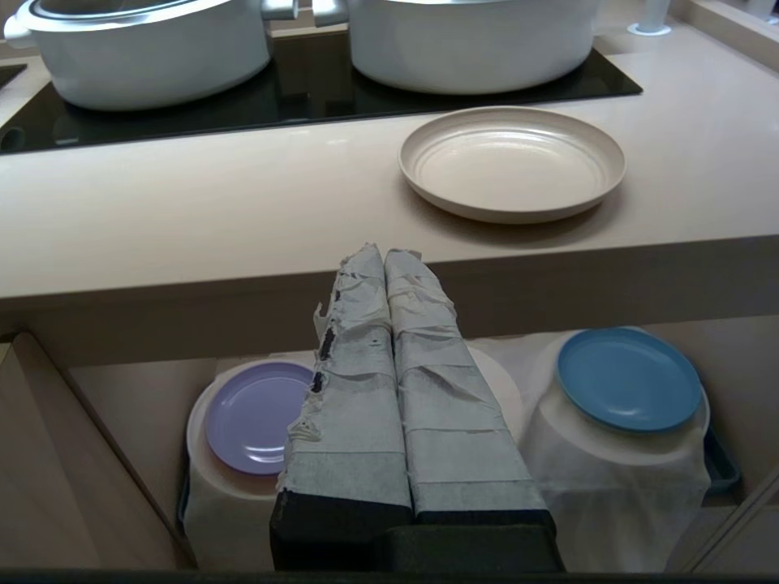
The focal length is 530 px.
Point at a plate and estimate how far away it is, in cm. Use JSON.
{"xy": [510, 165], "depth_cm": 51.9}
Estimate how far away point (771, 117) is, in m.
0.55
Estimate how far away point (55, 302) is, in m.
0.43
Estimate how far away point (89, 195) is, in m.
0.55
